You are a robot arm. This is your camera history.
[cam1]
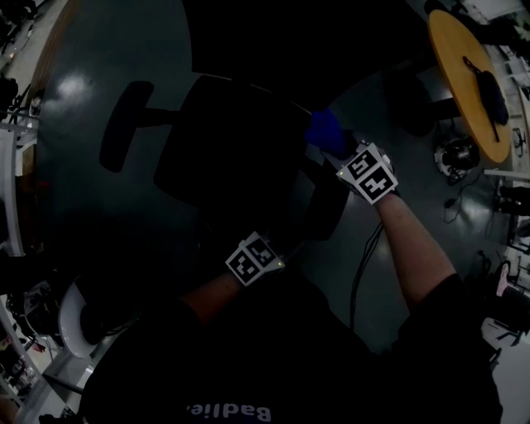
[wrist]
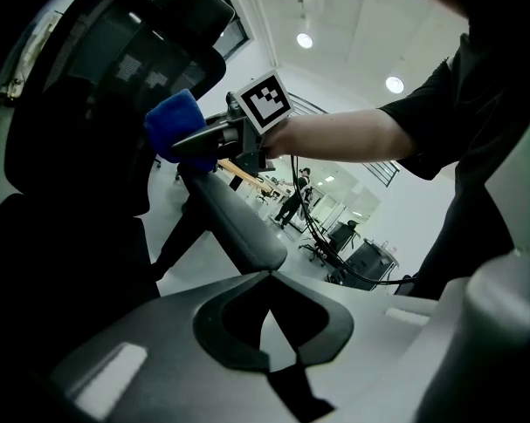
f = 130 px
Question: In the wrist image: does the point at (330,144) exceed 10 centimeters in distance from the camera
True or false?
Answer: true

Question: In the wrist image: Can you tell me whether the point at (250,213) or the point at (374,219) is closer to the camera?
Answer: the point at (250,213)

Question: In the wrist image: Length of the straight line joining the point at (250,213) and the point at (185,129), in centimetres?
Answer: 16.3 centimeters

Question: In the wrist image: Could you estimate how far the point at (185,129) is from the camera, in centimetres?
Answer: 15.9 centimeters

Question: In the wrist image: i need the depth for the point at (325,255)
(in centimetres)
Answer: 306.4 centimeters

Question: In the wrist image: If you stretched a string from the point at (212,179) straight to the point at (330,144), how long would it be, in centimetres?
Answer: 20.7 centimeters

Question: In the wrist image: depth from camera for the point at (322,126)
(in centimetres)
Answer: 17.6 centimeters

